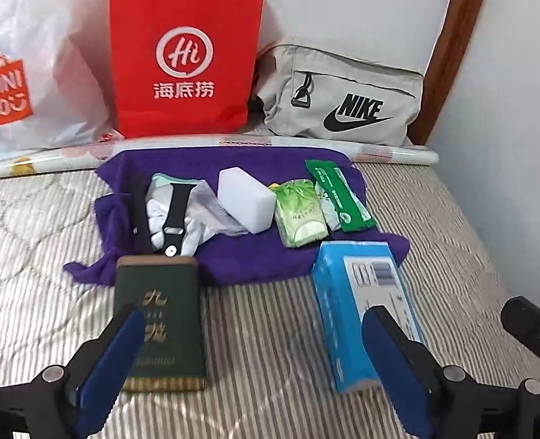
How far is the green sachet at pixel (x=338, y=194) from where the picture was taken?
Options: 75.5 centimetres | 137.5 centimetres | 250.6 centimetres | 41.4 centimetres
41.4 centimetres
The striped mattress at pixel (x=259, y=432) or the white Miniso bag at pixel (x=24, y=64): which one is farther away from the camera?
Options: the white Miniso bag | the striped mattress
the white Miniso bag
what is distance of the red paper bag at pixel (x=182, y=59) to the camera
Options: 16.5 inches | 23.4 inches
16.5 inches
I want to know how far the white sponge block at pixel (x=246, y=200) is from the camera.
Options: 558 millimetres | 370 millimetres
370 millimetres
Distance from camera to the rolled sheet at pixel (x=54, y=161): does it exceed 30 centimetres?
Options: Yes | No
Yes
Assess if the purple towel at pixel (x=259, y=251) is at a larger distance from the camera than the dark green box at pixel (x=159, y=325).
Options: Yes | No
Yes
